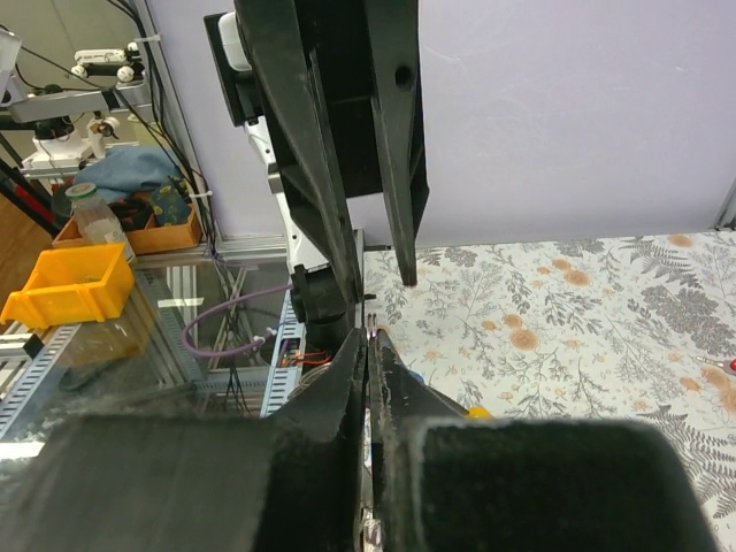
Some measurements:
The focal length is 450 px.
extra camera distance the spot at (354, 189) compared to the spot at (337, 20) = 2.0 inches.
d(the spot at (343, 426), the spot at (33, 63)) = 107.7 inches.
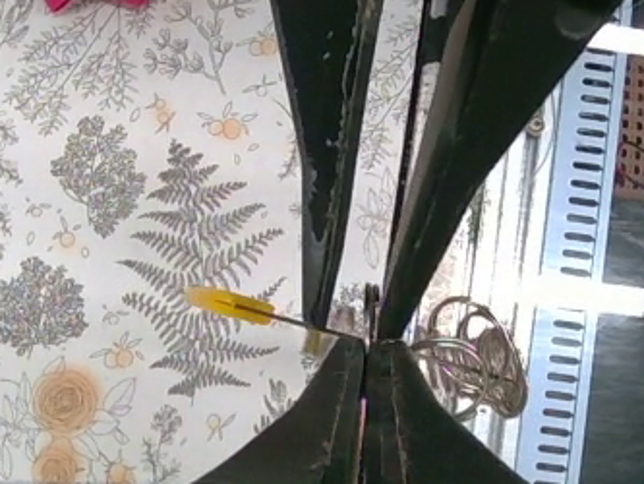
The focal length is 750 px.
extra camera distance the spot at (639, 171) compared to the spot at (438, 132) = 13.5 inches.
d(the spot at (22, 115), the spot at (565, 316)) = 14.3 inches.
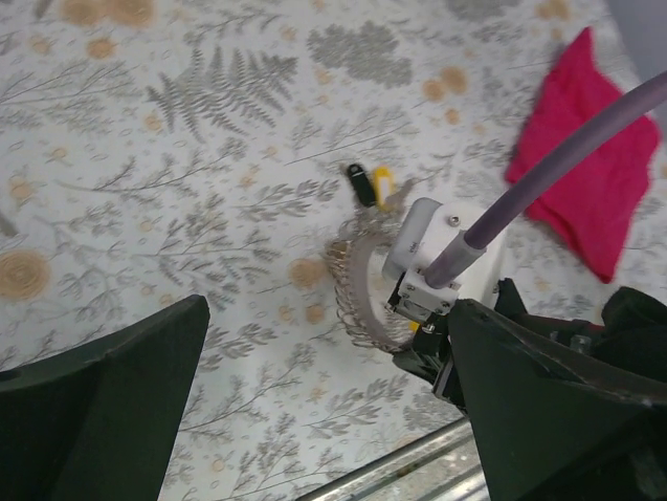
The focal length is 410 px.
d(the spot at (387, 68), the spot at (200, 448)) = 17.1 inches.
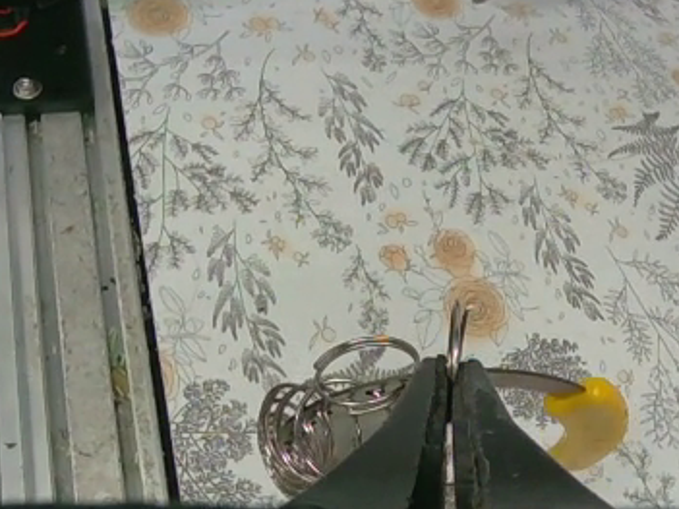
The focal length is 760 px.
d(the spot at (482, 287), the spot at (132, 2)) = 11.9 inches.
